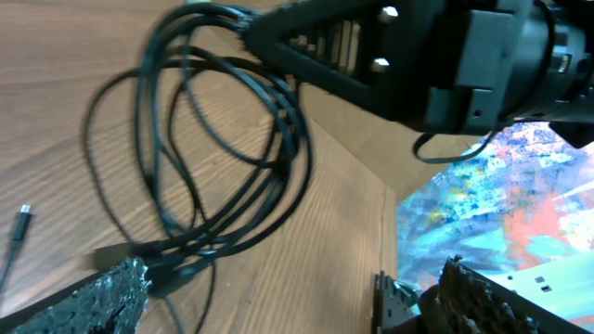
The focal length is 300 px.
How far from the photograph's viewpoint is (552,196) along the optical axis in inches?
31.29

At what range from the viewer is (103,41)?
52.4cm

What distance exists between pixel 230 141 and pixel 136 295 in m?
0.489

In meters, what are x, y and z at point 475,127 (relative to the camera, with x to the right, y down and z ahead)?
(0.070, -0.016, 0.119)

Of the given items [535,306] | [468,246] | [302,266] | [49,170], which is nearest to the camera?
[535,306]

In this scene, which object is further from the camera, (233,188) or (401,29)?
(233,188)

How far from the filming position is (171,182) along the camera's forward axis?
414 mm

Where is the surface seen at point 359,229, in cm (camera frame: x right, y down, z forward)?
(13.1, 13.2, 64.2)

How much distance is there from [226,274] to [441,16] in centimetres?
34.7

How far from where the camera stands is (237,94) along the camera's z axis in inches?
27.78

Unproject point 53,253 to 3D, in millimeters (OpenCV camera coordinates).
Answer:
(-224, 79, 273)

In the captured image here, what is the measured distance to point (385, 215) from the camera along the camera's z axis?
768 mm

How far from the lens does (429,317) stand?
362mm

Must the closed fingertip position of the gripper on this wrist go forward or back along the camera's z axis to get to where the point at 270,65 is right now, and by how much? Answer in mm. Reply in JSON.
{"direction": "forward", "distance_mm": 48}

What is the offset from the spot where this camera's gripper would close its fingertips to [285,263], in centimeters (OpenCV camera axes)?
(-1.8, 10.7, 35.0)

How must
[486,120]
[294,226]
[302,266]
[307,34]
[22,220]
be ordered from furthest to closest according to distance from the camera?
[294,226], [302,266], [22,220], [307,34], [486,120]

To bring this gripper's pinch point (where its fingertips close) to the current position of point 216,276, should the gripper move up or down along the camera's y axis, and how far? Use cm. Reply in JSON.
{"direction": "down", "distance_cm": 9.7}

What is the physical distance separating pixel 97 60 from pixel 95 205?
284mm

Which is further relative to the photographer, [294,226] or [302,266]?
[294,226]

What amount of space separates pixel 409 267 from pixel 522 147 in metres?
0.489

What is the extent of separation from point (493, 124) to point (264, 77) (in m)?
0.101

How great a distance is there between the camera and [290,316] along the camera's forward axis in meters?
0.388

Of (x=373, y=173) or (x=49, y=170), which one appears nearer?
(x=49, y=170)

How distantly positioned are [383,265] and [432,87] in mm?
551

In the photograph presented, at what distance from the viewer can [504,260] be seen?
88.7cm

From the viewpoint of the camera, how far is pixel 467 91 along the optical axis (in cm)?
11.6

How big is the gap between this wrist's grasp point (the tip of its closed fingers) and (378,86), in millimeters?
90
